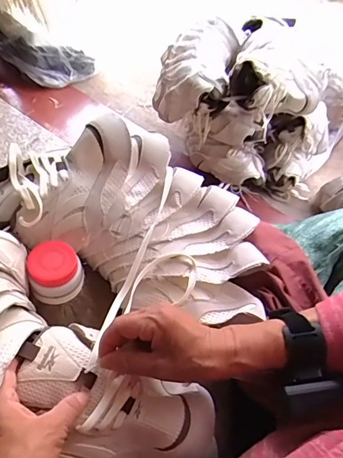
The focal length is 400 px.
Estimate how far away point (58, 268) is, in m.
0.450
